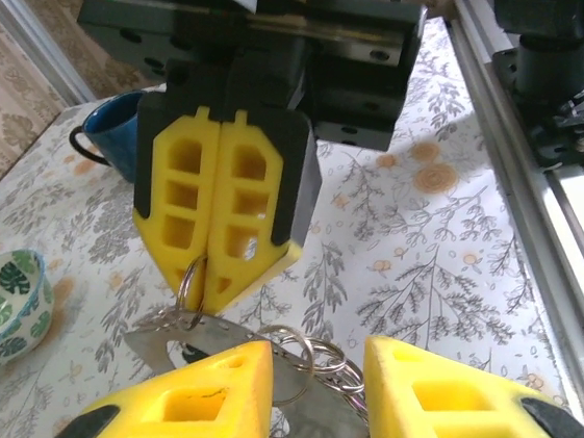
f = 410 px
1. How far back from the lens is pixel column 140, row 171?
~4.9 inches
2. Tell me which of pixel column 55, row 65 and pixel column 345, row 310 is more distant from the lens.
pixel column 55, row 65
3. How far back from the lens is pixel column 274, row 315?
~12.9 inches
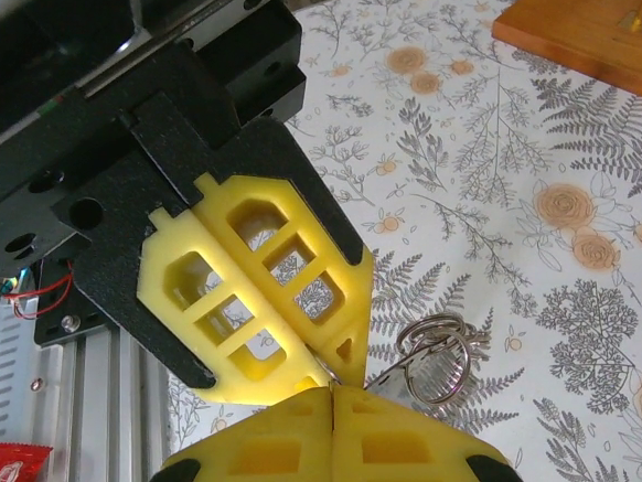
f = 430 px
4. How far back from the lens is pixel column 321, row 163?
~15.3 inches
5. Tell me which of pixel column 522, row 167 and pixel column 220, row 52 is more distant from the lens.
pixel column 522, row 167
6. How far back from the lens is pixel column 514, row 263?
~12.0 inches
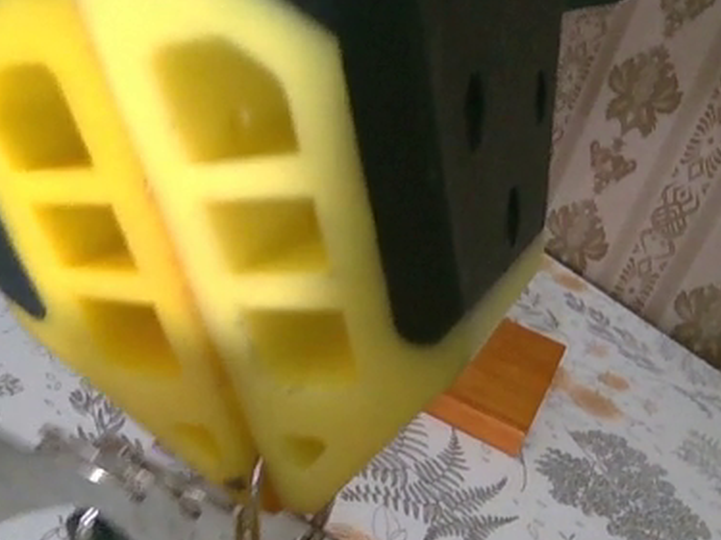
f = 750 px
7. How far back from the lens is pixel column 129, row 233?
~2.5 inches
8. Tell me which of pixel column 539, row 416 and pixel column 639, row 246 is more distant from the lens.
pixel column 639, row 246
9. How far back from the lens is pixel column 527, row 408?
~17.9 inches
